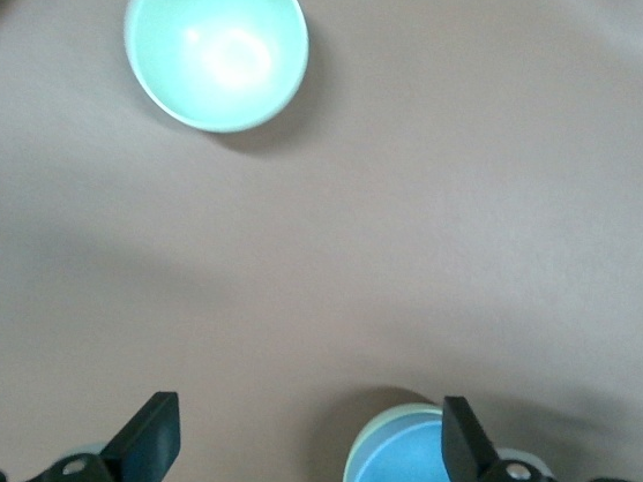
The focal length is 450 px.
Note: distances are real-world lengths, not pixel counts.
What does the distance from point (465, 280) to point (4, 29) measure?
0.461 metres

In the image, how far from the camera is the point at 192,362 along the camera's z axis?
0.414 metres

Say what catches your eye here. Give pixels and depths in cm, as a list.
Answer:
- green bowl [374,439]: 35.5 cm

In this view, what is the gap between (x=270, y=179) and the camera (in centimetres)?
40.4

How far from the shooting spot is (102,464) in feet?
0.356

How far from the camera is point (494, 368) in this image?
418mm

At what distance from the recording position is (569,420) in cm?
42.2

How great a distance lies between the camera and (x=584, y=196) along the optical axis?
41.0 cm

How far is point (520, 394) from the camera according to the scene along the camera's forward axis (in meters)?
0.420

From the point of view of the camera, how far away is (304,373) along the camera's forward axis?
416 millimetres

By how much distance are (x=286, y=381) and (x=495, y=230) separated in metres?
0.240

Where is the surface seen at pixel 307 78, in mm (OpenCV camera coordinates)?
(-12, -143, 399)

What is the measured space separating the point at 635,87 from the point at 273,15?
336 mm

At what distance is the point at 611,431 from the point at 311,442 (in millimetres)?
296

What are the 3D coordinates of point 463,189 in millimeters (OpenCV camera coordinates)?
(131, -47, 408)
